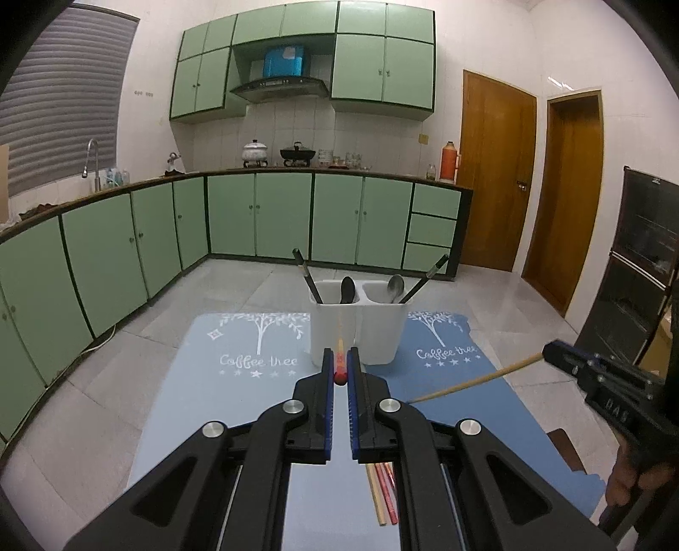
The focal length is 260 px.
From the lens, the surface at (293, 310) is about 1.5 metres away.
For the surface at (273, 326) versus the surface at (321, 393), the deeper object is the surface at (273, 326).
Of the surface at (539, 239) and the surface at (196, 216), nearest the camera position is the surface at (196, 216).
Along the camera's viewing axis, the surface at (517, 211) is 2.2 metres out.
